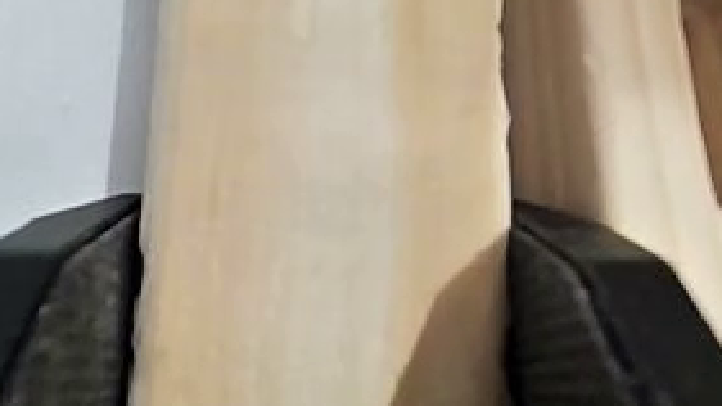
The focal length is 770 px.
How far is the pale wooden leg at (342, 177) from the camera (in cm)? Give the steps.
Physical size ≈ 4.1 cm
Edges: (145, 177), (507, 177)
Size in pixels = 507 - 145 = 362 px
Distance = focal length × physical size / size in pixels = 770 × 4.1 / 362 = 8.7 cm
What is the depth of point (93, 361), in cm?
7.6
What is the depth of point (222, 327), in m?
0.080
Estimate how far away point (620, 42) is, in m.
0.099
